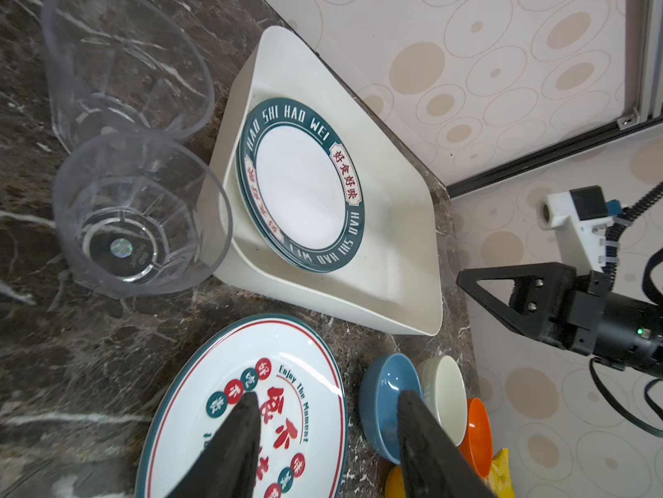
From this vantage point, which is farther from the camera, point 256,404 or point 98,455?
point 98,455

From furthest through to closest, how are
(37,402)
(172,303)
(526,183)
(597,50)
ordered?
(526,183), (597,50), (172,303), (37,402)

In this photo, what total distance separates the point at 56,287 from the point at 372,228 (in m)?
0.39

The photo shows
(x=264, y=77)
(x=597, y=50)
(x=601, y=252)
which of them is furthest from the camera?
(x=597, y=50)

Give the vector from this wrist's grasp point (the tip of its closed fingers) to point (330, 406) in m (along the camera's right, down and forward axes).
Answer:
(0.001, 0.110, 0.212)

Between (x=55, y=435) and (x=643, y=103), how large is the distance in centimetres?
99.1

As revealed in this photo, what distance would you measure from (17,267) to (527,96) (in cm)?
81.6

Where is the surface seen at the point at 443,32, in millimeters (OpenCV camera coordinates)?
(194, -353, 490)

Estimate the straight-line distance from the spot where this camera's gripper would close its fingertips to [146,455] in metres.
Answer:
0.15

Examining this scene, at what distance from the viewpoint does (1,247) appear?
0.16 meters

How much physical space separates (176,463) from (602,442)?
798 mm

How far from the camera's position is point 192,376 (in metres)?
0.21

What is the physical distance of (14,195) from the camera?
0.17 meters

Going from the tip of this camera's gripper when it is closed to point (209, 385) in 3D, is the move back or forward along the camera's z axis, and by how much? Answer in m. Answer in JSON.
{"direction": "forward", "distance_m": 0.130}

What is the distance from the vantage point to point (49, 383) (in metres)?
0.17

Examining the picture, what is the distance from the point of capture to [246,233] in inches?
11.27

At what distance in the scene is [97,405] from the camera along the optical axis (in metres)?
0.18

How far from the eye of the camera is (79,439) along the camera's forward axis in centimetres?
17.0

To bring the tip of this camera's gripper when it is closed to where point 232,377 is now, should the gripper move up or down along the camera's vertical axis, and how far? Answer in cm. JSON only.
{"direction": "down", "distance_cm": 5.4}

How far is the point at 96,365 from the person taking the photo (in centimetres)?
18.3

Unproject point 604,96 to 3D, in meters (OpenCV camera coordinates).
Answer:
(0.585, -0.304, 0.605)

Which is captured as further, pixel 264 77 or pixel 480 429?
pixel 480 429

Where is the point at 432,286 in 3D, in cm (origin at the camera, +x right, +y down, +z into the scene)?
(15.9, 5.5, 44.3)

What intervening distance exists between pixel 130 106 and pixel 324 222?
8.63 inches

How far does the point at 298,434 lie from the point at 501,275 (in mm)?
248

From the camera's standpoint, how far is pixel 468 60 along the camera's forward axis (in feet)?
1.75

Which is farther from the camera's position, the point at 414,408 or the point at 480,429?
the point at 480,429
